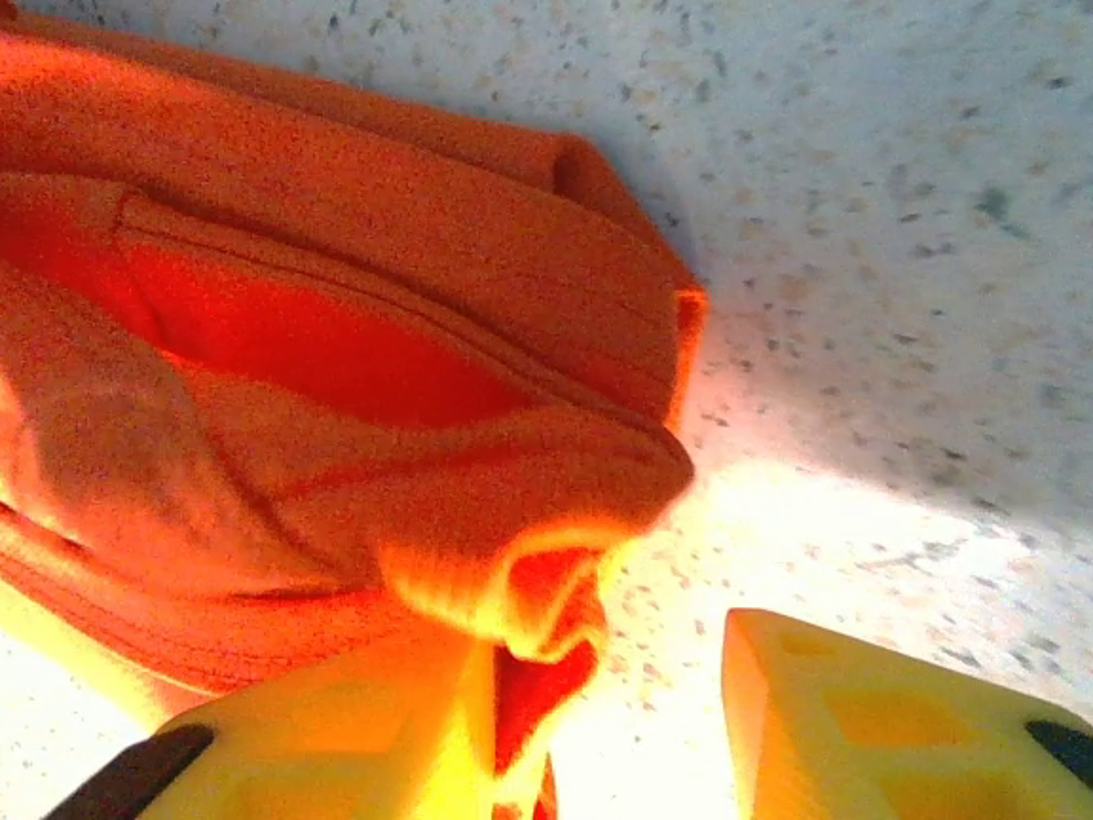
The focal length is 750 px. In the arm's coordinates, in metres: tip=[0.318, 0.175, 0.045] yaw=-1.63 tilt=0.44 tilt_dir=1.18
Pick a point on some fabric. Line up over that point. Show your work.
Fabric: at (342, 354)
Where the gripper would land: (695, 519)
Gap right in the image ≈ -0.041 m
Gap up in the image ≈ 0.034 m
Image right, in the arm's axes = (cos(yaw), sin(yaw)) = (cos(-1.63), sin(-1.63)) = (-0.059, -0.998)
Image up, in the arm's axes = (-sin(yaw), cos(yaw)) = (0.998, -0.059)
Move = gap right * image right + gap up * image up = -0.041 * (-0.059, -0.998) + 0.034 * (0.998, -0.059) = (0.036, 0.039) m
Goal = tip + move = (0.318, 0.175) + (0.036, 0.039) = (0.354, 0.214) m
Length of the move = sqrt(0.036^2 + 0.039^2) = 0.053 m
Already lined up (within 0.02 m)? 0.053 >= 0.02, so no
